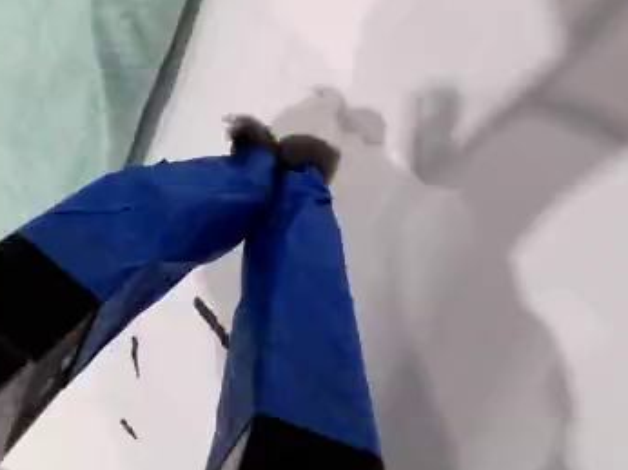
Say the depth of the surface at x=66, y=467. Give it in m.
0.263 m, roughly.
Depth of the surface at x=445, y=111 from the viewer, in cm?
17.5 cm or so.
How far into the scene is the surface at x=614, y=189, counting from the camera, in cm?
Maybe 16.4 cm.
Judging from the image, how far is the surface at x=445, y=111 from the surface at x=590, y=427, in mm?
That's roughly 69 mm.
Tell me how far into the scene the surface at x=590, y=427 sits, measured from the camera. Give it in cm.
The depth is 18.1 cm.
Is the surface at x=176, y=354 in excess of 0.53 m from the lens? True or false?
false
